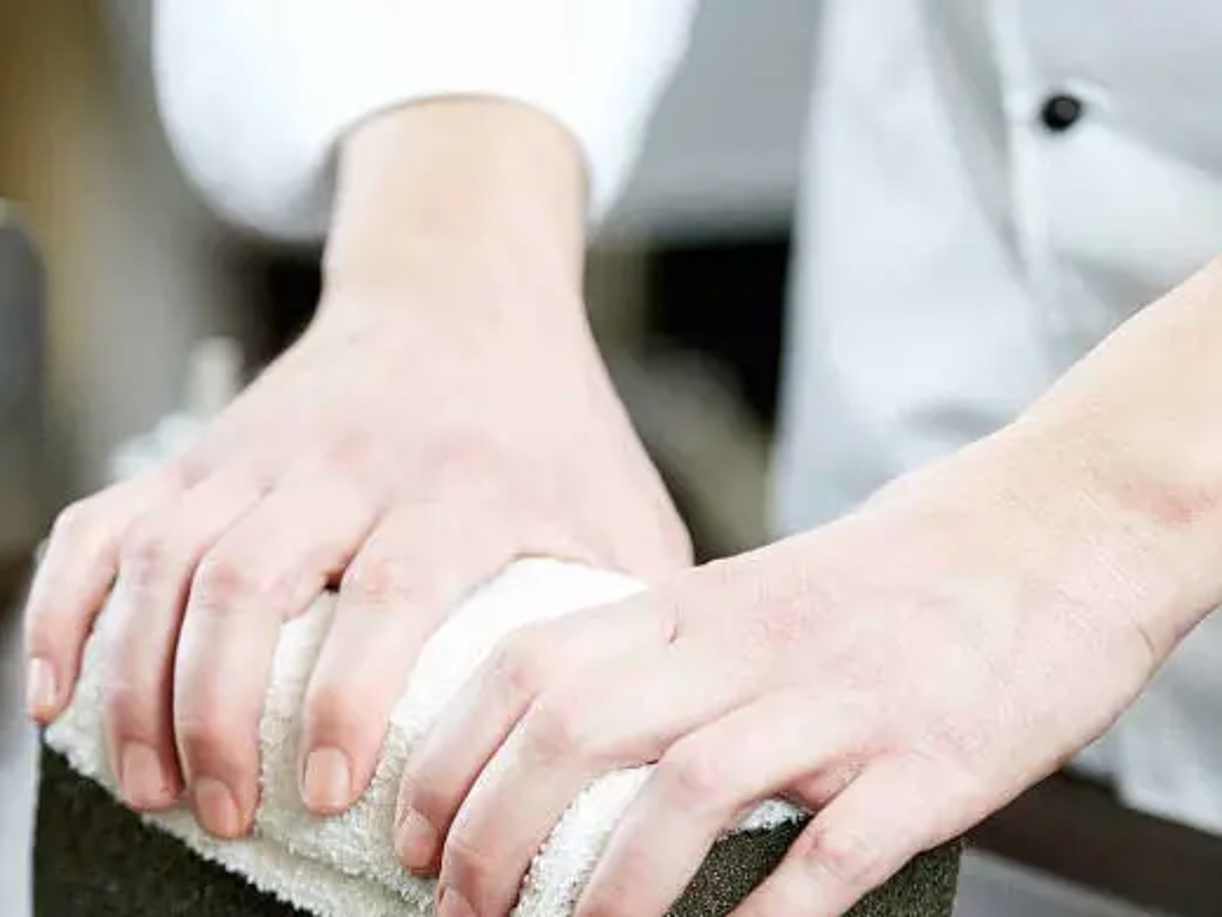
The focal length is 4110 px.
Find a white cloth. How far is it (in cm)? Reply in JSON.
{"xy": [365, 835], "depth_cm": 86.4}
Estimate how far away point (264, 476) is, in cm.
94.0
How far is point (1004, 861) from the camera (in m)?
0.997
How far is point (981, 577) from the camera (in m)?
0.854
